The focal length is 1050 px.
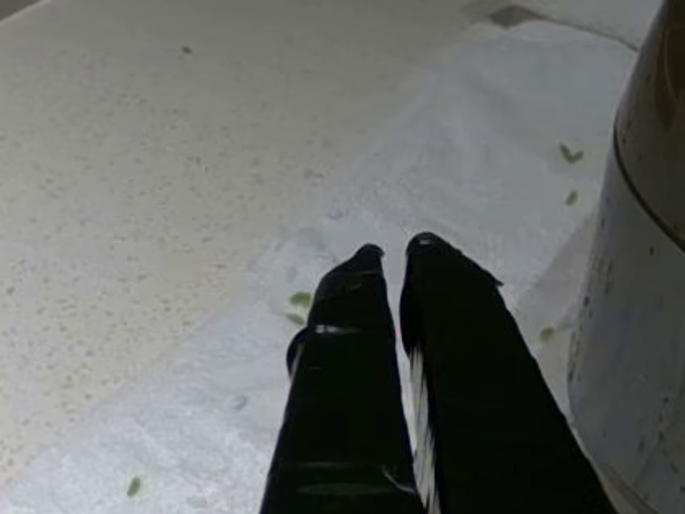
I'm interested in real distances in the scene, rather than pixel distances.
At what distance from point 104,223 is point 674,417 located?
1.048 ft

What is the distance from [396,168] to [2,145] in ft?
0.699

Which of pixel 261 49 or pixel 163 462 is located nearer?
pixel 163 462

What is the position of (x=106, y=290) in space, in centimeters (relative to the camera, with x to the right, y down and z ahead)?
(-10.8, 1.6, 47.0)

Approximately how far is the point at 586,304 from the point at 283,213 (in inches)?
9.03

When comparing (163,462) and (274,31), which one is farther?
(274,31)

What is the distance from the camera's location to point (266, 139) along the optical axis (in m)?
0.562

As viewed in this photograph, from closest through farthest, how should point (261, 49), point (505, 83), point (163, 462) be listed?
point (163, 462), point (505, 83), point (261, 49)

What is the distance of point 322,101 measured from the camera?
1.938 ft

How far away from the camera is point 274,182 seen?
53.3cm

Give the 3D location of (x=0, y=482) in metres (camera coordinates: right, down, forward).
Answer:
(-0.130, 0.086, 0.387)

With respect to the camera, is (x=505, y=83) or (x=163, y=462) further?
(x=505, y=83)

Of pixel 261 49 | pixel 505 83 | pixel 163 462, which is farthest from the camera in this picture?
pixel 261 49

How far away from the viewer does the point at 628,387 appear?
284 millimetres

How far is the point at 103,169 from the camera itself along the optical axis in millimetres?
544

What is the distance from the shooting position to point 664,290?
25.7 centimetres

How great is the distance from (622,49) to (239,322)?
0.952 ft

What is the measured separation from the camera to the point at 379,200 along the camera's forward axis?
0.514m

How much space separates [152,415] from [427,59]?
31.0 centimetres

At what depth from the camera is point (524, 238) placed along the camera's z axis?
1.607 feet

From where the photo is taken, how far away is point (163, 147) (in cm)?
55.9

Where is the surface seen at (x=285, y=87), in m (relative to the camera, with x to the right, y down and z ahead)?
(-0.034, -0.096, 0.604)

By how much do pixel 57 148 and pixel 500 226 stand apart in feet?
0.787
